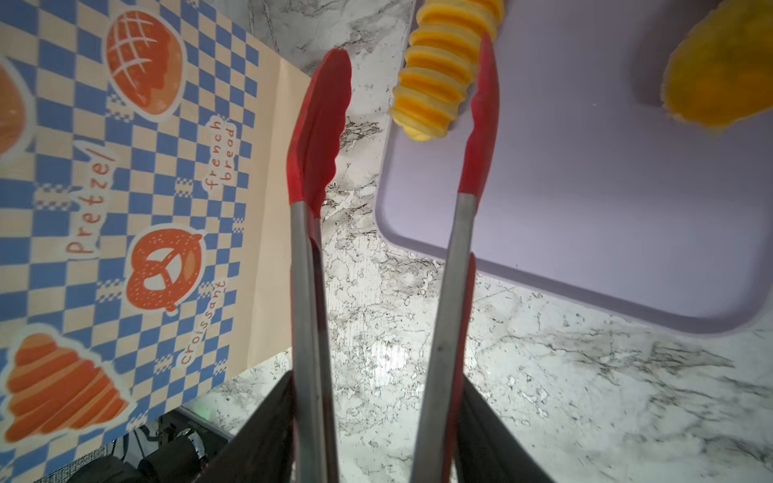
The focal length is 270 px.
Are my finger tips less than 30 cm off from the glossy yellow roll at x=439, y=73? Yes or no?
yes

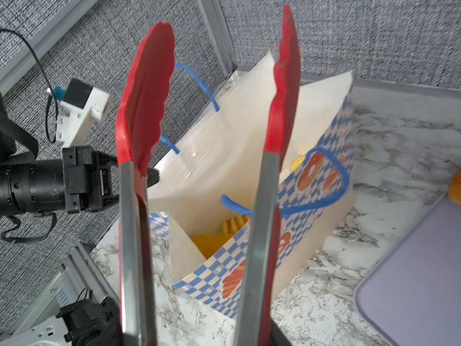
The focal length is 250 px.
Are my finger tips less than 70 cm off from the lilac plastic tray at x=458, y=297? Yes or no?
yes

